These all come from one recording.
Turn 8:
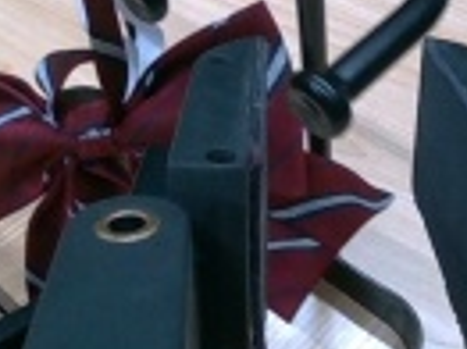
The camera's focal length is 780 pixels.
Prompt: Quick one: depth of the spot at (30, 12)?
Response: around 17.6 in

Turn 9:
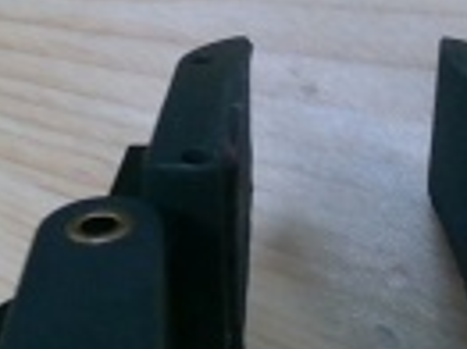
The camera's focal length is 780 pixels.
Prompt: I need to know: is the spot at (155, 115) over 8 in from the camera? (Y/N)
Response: N

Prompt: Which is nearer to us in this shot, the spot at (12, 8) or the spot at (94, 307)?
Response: the spot at (94, 307)

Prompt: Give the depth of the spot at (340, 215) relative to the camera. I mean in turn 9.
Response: around 4.5 in

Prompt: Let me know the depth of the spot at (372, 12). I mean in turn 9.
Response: around 5.1 in

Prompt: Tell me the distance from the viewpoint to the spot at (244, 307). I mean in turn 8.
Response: around 3.2 in

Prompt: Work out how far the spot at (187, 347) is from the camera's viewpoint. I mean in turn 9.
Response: around 3.2 in

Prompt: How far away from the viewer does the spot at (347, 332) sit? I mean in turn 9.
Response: around 4.2 in

